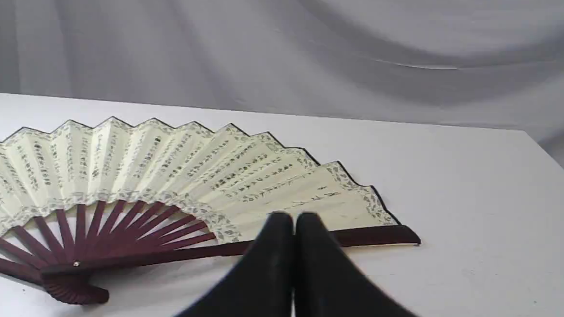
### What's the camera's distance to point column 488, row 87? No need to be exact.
1.3 m

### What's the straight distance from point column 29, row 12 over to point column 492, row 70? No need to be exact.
1.3 m

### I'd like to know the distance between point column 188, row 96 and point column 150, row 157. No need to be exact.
0.8 m

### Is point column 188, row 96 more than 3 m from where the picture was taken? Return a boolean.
false

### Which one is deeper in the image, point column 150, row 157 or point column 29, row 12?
point column 29, row 12

